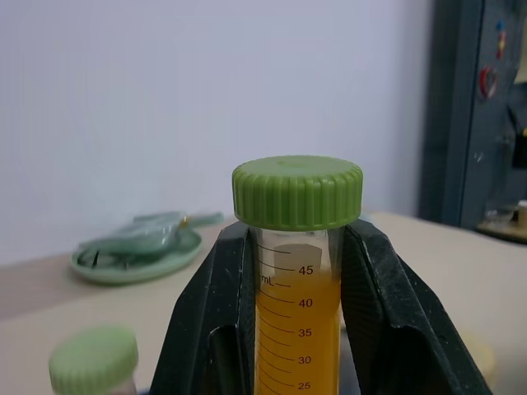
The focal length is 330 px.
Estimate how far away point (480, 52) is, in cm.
101.4
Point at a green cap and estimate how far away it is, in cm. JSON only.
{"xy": [293, 193], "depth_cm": 7.0}
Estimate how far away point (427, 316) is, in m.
0.061
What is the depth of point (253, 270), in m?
0.089
